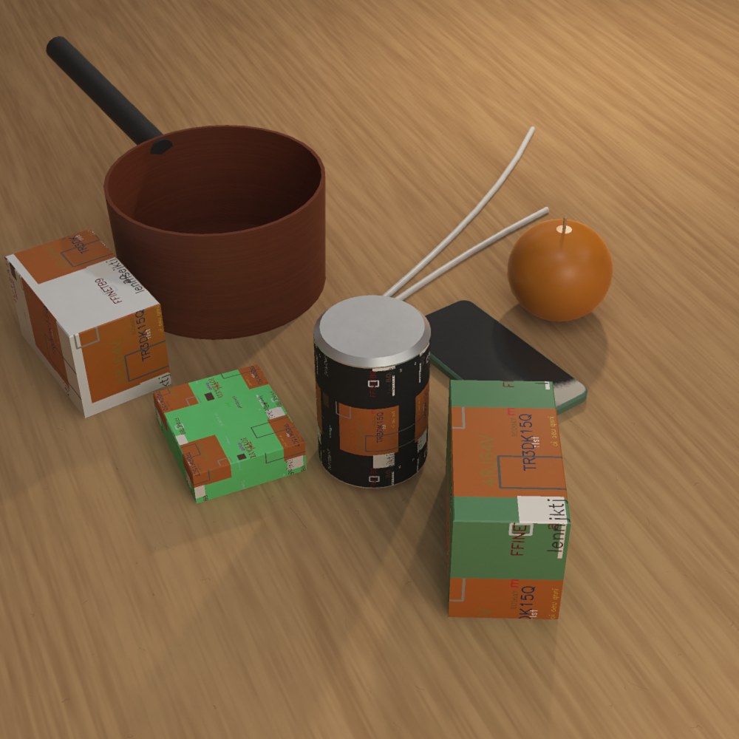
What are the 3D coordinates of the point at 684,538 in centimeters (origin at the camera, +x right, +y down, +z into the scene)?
(19.9, 10.7, 78.2)

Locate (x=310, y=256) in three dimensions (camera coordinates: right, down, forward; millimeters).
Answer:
(-46, -87, 949)

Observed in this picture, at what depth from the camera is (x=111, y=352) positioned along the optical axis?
85.8cm

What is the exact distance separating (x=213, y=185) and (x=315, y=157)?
11.5cm

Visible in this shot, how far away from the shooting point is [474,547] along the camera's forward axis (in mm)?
695

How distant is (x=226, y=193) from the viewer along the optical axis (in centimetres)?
105.4

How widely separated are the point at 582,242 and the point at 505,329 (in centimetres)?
8.7

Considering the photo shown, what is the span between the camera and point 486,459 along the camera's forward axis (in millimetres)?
721

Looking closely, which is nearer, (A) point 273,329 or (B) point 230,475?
(B) point 230,475

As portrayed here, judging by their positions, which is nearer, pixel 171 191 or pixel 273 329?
pixel 273 329

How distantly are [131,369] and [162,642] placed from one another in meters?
0.228

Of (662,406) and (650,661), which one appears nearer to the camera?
(650,661)

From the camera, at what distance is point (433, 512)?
80.1 centimetres

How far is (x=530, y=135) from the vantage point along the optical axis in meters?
1.191

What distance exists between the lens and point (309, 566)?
0.766 meters

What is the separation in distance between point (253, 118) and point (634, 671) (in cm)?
72.7

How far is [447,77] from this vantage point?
130.1 centimetres
